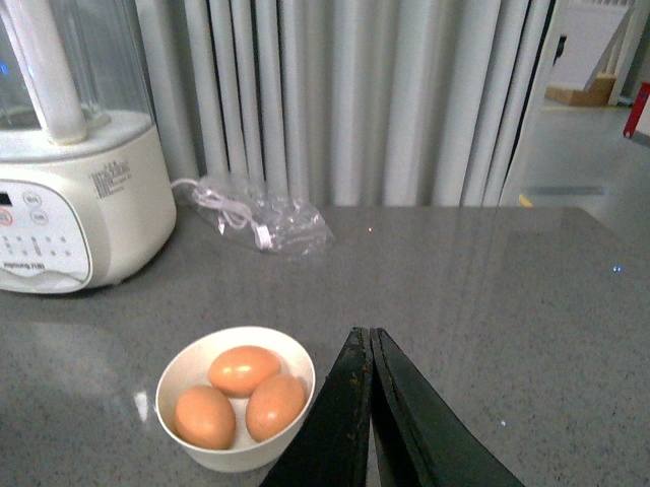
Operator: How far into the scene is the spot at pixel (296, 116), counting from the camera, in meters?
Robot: Approximately 0.627 meters.
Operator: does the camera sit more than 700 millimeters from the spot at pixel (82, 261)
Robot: No.
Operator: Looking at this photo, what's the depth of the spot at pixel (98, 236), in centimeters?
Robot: Approximately 42.4 centimeters.
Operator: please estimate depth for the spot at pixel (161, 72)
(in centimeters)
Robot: Approximately 57.2 centimeters.
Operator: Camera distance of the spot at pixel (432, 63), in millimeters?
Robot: Approximately 602 millimeters.
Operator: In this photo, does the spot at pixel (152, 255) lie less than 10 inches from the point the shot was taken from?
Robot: No.
